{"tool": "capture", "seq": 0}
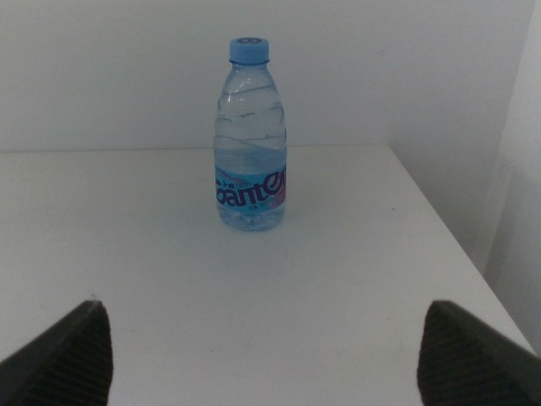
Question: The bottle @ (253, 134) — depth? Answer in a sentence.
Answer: The range from the camera to the bottle @ (253, 134) is 41.7 cm.

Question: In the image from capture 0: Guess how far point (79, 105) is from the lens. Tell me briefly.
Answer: The photo places point (79, 105) at a depth of 59.5 cm.

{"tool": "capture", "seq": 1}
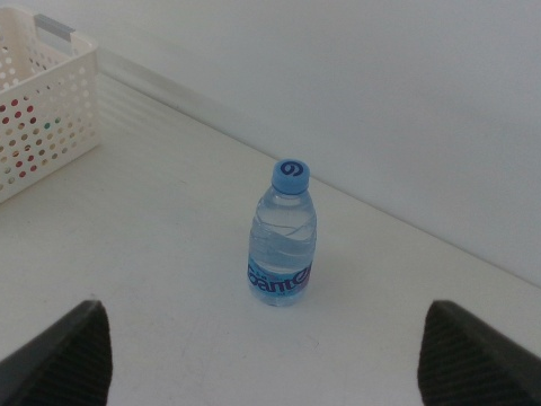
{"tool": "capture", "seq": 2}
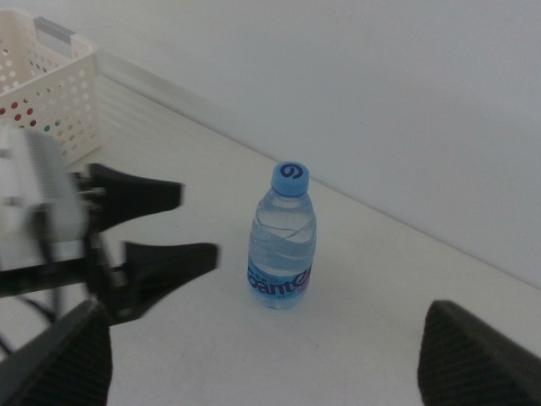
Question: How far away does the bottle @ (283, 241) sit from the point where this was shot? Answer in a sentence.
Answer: In this image, the depth of the bottle @ (283, 241) is roughly 45.2 cm.

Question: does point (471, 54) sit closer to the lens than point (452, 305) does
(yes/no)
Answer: no

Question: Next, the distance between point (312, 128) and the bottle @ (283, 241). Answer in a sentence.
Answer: Taking depth into account, point (312, 128) and the bottle @ (283, 241) are 23.3 cm apart.

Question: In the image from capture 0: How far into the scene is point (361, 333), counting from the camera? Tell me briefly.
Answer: From the lens, point (361, 333) is about 35.8 cm away.

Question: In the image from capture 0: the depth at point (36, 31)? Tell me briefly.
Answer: The camera sees point (36, 31) at a depth of 54.7 cm.

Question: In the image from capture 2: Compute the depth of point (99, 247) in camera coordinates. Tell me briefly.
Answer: Looking through the camera, point (99, 247) is about 31.1 cm away.

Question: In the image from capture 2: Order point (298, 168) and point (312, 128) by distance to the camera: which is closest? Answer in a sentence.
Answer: Checking point (298, 168) against point (312, 128), the one with less depth is point (298, 168).

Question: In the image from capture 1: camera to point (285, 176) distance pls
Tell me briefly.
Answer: In camera coordinates, point (285, 176) has a depth of 41.0 cm.

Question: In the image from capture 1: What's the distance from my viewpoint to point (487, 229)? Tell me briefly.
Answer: Point (487, 229) lies at roughly 57.8 cm from the camera.

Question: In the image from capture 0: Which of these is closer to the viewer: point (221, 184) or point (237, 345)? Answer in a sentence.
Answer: Of point (221, 184) and point (237, 345), nearest the camera position is point (237, 345).

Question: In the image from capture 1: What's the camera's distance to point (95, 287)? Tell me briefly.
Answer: Along the camera's viewing axis, point (95, 287) is 52.4 cm out.

